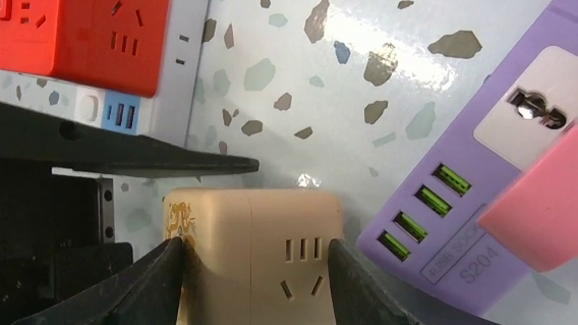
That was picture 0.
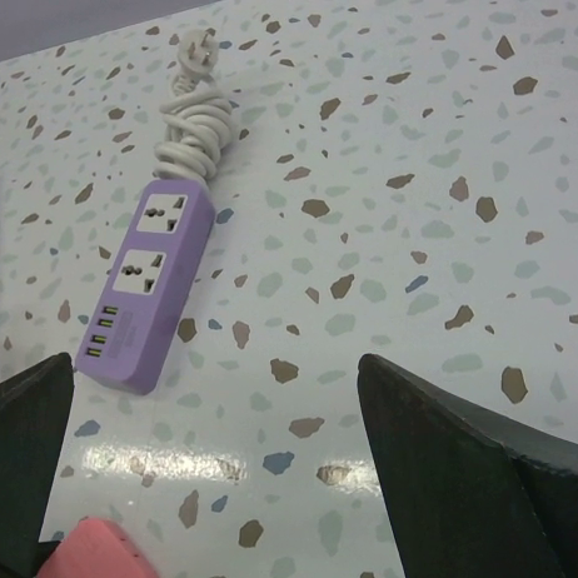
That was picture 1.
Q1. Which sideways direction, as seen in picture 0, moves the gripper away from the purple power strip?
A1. left

